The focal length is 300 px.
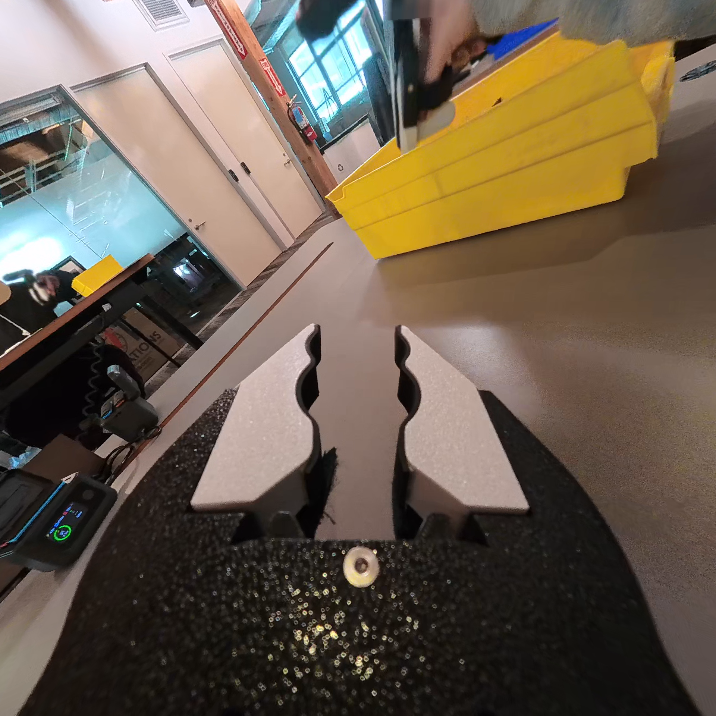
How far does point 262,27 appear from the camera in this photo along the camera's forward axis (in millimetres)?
4110

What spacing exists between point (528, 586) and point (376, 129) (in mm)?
5047

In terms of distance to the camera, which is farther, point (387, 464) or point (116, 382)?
point (116, 382)

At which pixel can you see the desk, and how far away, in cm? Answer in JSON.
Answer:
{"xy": [542, 387], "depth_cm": 16.4}

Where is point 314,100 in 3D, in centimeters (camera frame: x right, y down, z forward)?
(-68.1, -403.0, 470.8)

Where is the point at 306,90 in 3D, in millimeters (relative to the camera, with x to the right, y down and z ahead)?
(-802, -4148, 4664)

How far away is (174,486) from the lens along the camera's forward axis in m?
0.065

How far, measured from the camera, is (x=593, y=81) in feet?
0.618

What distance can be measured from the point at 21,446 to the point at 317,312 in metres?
3.769

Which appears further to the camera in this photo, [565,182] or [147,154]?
[147,154]

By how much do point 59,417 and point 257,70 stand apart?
3361 mm

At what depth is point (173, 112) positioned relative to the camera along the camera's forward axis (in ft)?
11.518

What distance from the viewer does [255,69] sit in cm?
284.5

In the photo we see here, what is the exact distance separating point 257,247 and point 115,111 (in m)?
1.877

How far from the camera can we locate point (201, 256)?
3.830 meters

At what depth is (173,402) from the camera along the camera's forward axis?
0.460m

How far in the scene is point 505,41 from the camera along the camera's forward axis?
4.095ft

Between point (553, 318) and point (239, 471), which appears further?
point (553, 318)
